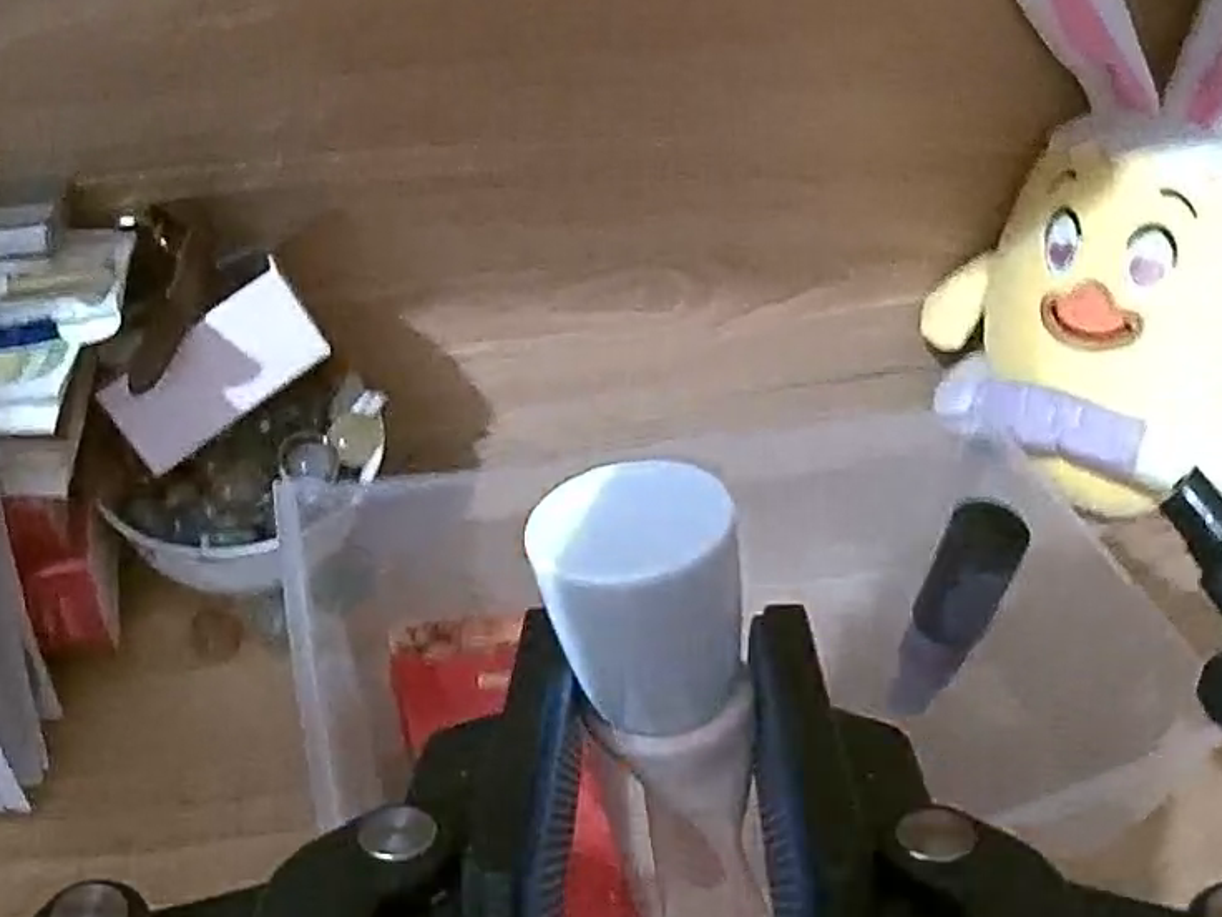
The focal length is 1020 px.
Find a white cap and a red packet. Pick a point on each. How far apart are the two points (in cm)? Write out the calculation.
White cap: at (630, 550), depth ≈ 10.0 cm
Red packet: at (454, 670), depth ≈ 29.9 cm
Difference across the image ≈ 9.4 cm
Depth difference = 29.9 - 10.0 = 19.9 cm
Straight-line distance = √(difference across the image² + depth difference²) = √(9.4² + 19.9²) = 22.0 cm
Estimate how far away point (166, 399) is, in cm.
29.1
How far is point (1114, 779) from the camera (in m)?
0.246
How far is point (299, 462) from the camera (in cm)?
32.5
